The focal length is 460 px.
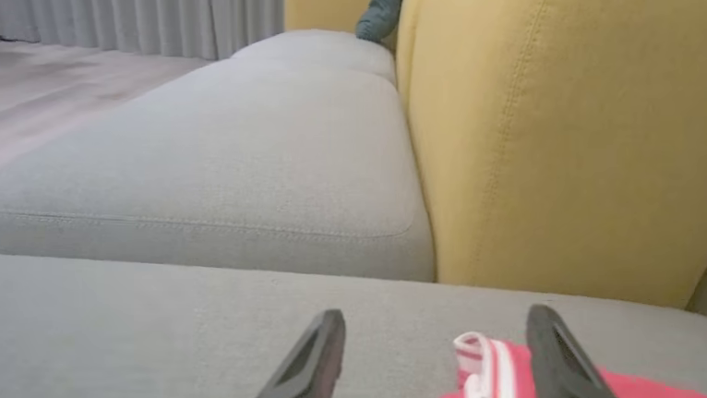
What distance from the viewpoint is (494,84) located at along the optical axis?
0.449 metres

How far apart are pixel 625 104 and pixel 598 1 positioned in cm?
8.9

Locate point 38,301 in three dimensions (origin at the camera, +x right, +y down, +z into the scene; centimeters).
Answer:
(-20.5, 6.8, 32.2)

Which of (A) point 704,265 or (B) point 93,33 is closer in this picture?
(A) point 704,265

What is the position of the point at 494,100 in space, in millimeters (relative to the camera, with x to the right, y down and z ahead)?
(137, -96, 449)

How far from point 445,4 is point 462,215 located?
0.505 m

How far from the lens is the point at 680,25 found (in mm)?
377

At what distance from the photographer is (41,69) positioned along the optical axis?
9.530 feet

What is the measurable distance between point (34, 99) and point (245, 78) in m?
1.653

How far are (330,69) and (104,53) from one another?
9.039ft

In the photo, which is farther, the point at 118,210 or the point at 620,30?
the point at 118,210

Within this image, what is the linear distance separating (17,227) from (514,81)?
54.0 cm

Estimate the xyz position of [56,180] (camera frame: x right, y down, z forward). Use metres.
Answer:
(-0.335, -0.017, 0.587)

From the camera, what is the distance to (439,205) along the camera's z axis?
0.620 metres

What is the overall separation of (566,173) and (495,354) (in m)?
0.274

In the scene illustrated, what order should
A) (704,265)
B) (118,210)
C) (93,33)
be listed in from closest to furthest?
(704,265) < (118,210) < (93,33)

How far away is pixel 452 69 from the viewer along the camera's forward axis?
0.653 metres

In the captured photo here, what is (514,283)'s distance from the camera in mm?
477

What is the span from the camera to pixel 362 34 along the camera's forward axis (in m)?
2.321

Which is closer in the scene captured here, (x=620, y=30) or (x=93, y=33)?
(x=620, y=30)

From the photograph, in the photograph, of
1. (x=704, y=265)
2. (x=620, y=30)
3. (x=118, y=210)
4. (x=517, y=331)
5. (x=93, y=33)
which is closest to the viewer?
(x=517, y=331)

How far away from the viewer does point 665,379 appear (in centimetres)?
26.8

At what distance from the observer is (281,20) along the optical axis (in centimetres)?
356.0
